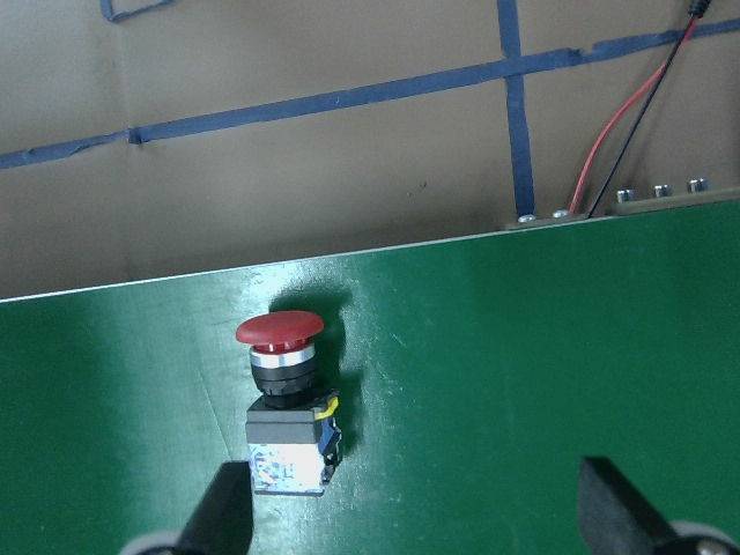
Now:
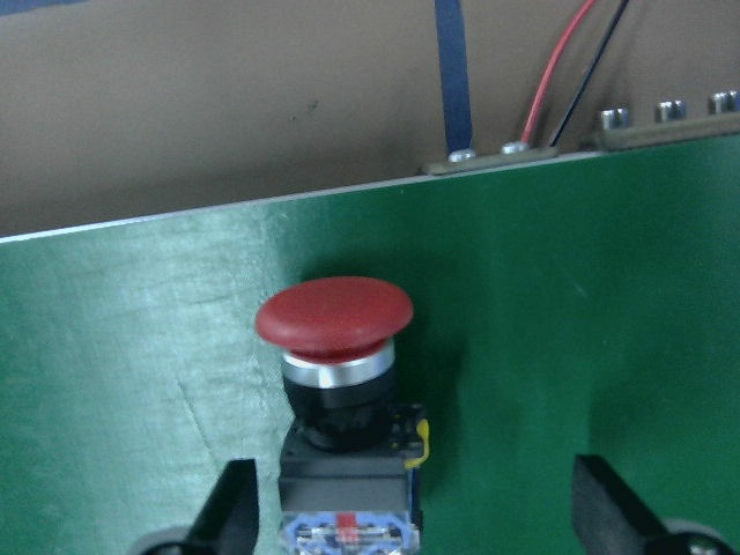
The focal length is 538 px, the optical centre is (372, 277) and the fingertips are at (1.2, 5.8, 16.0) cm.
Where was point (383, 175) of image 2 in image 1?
[469, 231]
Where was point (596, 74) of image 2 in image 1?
[622, 163]
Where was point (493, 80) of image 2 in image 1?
[549, 168]
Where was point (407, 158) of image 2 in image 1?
[488, 221]
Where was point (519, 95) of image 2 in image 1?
[568, 178]
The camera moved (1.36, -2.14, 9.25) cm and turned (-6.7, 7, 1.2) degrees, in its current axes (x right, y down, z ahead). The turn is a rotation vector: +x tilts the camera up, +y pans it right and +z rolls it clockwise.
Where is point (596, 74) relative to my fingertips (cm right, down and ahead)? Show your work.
Same point in image 1: (622, 163)
Lens distortion: small
Without the rotation = (622, 163) rotated by (6.7, -7, -1.2) degrees = (549, 98)
Disparity in x = 549 - 596 = -47 px
Pixels from centre = 549 - 372 = 177 px
Depth = (focal length · move right - pixels from centre · move ahead) / disparity = (538 · 1.36 - 177 · 9.25) / (-47) = (731.68 - 1637.25) / (-47) = -905.57 / (-47) = 19.3 cm
Right of the camera = (x - centre x) · depth / focal length = (596 - 372) · 19.3 / 538 = 8.0 cm
Down from the camera = (y - centre y) · depth / focal length = (74 - 277) · 19.3 / 538 = -7.3 cm
Offset = (right, down, depth) - fingertips = (8.0, -7.3, 19.3) - (1.2, 5.8, 16.0) = (6.8, -13.1, 3.3) cm
Is that point where the fingertips would close? no
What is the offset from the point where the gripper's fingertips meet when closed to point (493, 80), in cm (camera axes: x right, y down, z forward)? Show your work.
Same point in image 1: (549, 168)
Lens distortion: small
Without the rotation = (549, 168) rotated by (6.7, -7, -1.2) degrees = (480, 102)
Disparity in y = 102 - 80 = 22 px
Pixels from centre = 102 - 277 = -175 px
Depth = (focal length · move down - pixels from centre · move ahead) / disparity = (538 · (-2.14) - (-175) · 9.25) / 22 = (-1151.32 - (-1618.75)) / 22 = 467.43 / 22 = 21.2 cm
Right of the camera = (x - centre x) · depth / focal length = (493 - 372) · 21.2 / 538 = 4.8 cm
Down from the camera = (y - centre y) · depth / focal length = (80 - 277) · 21.2 / 538 = -7.8 cm
Offset = (right, down, depth) - fingertips = (4.8, -7.8, 21.2) - (1.2, 5.8, 16.0) = (3.6, -13.6, 5.2) cm
Is that point where the fingertips would close? no
